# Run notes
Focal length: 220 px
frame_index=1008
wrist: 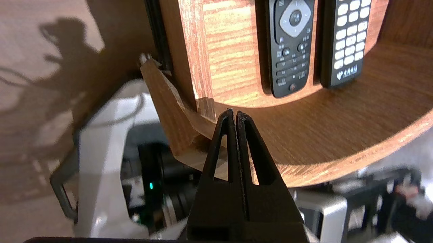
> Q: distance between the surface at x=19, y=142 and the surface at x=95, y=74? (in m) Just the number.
0.282
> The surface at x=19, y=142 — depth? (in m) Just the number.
0.601
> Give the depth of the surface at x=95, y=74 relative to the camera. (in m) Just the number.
0.611
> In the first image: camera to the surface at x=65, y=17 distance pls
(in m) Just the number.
0.531
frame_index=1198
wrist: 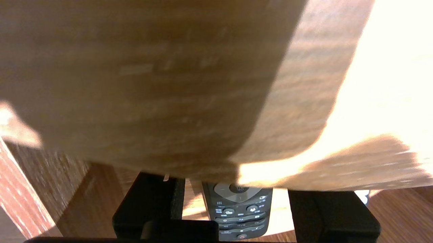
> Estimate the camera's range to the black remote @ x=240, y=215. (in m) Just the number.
0.148
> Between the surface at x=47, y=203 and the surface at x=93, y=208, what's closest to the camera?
surface at x=47, y=203
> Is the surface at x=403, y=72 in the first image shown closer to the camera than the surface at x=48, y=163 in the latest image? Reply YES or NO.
NO.
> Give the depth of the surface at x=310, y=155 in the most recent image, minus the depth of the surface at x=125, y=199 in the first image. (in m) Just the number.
-0.436
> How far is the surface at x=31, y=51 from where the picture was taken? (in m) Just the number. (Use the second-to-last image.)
0.533
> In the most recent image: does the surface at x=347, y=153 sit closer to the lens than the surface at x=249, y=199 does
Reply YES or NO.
YES.
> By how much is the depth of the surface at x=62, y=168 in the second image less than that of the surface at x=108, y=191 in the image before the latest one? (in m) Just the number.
0.374
